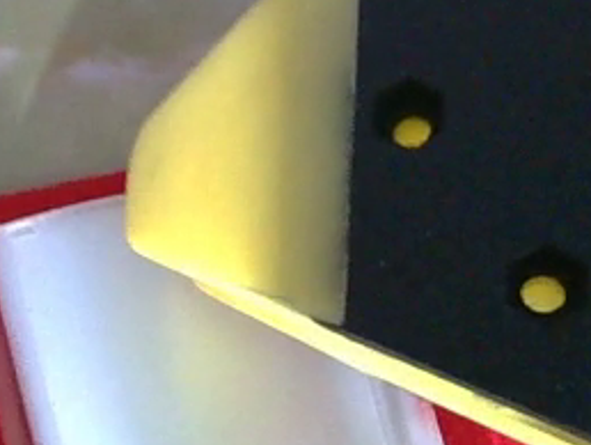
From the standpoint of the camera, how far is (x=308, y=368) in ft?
0.53

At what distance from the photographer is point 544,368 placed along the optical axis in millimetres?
71

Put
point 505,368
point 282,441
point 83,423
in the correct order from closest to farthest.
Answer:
point 505,368 < point 83,423 < point 282,441

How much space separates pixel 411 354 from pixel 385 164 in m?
0.02

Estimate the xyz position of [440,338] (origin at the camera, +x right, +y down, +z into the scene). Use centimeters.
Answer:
(1.1, 0.9, 7.3)

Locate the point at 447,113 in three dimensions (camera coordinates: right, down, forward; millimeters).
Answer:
(12, -9, 77)

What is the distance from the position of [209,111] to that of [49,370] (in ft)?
0.20

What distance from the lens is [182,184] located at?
0.09 metres

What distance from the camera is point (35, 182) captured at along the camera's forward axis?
0.15 m

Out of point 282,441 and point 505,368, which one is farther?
point 282,441

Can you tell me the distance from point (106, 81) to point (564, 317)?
0.349 feet

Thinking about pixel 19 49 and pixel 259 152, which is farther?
pixel 19 49

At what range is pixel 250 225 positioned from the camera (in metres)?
0.08

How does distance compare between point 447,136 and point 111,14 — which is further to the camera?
point 111,14

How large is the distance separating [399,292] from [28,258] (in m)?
0.08

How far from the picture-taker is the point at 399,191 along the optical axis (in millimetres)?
76

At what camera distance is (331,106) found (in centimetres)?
7.9

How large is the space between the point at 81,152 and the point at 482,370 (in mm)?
98

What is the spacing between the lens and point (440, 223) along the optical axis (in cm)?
7.5

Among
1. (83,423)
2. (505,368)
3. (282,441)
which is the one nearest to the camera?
(505,368)

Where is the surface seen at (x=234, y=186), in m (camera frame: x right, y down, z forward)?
(-0.006, -0.003, 0.084)

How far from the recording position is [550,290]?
2.93 inches
